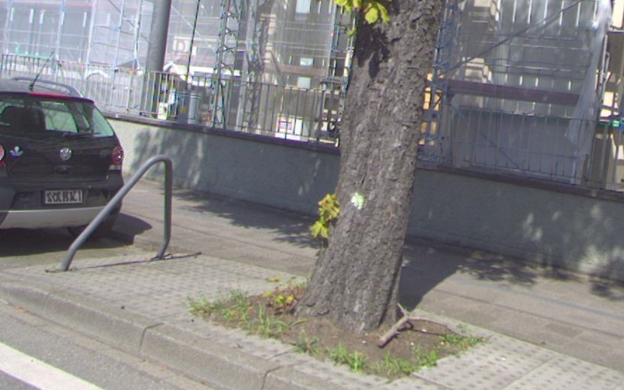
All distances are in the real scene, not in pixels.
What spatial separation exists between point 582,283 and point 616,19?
24.0 ft

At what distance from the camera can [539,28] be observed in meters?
12.7

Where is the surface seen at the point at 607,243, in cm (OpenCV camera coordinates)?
(323, 53, 786)

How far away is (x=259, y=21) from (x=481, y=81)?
533 cm

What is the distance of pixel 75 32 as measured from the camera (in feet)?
84.9

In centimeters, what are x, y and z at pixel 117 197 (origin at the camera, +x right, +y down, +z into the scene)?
(-166, 1, 684)

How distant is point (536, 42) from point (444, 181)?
506cm

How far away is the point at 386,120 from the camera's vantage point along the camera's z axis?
476 cm

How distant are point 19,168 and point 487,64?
996 centimetres

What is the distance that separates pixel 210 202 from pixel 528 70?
6108 mm

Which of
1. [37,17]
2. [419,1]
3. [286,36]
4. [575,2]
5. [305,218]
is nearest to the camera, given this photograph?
[419,1]

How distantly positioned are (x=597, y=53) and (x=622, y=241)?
5.35 metres

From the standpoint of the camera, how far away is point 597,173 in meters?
13.4

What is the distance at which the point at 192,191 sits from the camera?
11.7m

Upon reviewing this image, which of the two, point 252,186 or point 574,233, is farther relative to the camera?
point 252,186

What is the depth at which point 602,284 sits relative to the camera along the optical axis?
769 centimetres

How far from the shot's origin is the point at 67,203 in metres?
7.18

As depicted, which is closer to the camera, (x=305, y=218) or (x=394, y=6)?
(x=394, y=6)

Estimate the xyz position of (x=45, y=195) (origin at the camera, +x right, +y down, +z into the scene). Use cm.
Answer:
(-230, -1, 697)

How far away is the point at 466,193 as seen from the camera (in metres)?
8.89

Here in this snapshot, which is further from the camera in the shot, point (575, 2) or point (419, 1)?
point (575, 2)

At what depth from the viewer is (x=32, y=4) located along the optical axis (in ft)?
90.6

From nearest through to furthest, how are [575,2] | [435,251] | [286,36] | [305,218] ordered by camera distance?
[435,251], [305,218], [575,2], [286,36]
